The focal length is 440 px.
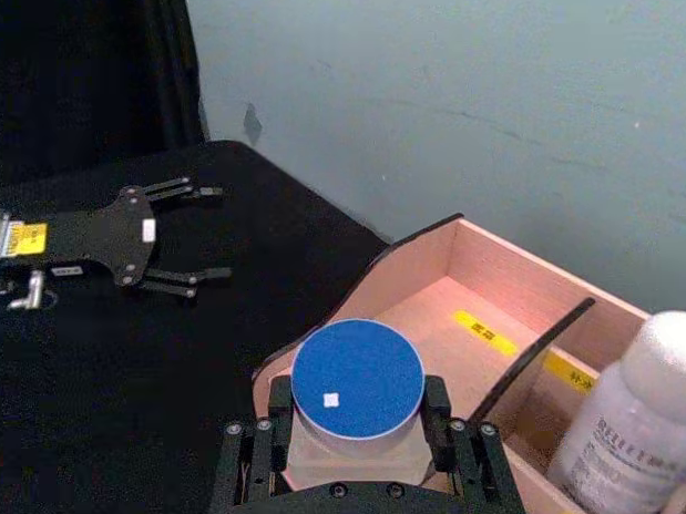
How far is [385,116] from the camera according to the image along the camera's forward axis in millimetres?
487

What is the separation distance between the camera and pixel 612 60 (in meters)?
0.29

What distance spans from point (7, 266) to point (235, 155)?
0.52 metres

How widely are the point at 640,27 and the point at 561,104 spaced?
2.60 inches

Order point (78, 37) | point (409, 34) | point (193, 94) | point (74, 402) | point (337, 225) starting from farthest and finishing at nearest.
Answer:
point (193, 94), point (78, 37), point (337, 225), point (409, 34), point (74, 402)

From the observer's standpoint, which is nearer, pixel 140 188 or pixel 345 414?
pixel 345 414

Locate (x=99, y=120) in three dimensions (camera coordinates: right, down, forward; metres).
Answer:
(-0.476, -0.267, 0.836)

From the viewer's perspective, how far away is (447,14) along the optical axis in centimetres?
37.7

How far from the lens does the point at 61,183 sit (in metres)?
0.69

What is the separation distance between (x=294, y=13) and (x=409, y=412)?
0.56m

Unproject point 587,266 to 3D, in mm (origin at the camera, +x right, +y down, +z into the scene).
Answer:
(199, 8, 355)

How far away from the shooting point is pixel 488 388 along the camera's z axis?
27.3 centimetres

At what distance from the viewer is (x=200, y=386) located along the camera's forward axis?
0.37 meters

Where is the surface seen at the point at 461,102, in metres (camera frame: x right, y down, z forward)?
(0.108, -0.141, 0.397)

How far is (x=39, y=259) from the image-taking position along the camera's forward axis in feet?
0.94

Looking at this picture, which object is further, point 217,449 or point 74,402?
point 74,402

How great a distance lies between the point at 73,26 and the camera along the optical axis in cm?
74.6

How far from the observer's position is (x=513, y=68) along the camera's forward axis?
346mm

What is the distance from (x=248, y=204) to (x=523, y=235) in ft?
1.26

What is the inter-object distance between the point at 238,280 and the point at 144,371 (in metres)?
0.14

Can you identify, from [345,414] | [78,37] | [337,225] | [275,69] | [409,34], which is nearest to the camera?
[345,414]

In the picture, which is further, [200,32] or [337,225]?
[200,32]

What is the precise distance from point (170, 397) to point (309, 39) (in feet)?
1.47
